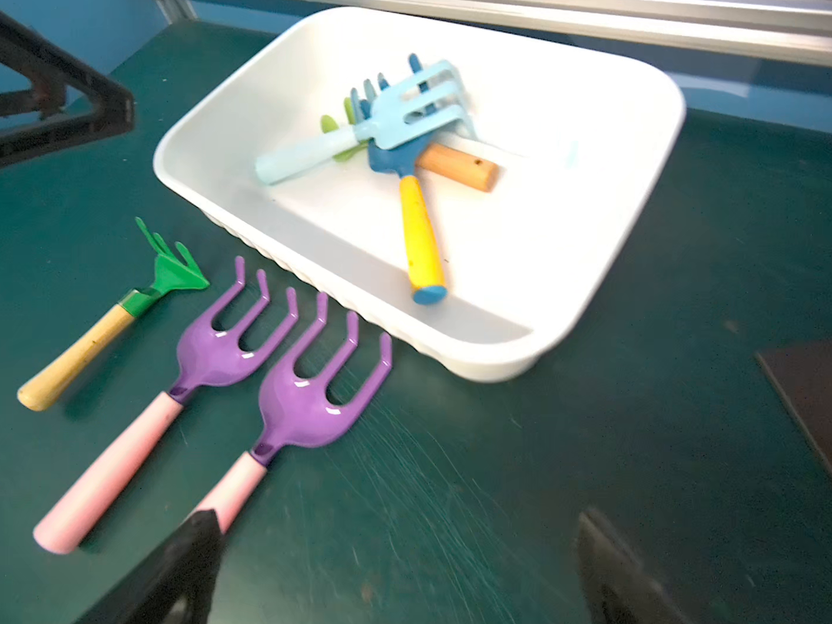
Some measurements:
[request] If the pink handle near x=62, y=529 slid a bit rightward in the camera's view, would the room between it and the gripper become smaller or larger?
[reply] smaller
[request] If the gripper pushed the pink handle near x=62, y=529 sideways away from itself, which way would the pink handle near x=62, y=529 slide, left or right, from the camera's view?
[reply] left
